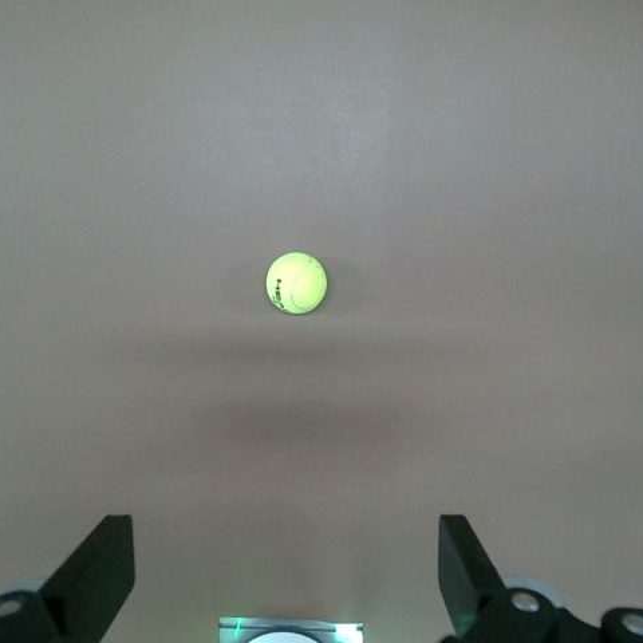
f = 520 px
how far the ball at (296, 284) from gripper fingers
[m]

about 0.395 m

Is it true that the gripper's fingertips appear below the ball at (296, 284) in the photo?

yes

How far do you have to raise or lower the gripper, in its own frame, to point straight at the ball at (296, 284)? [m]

up by 0.073 m

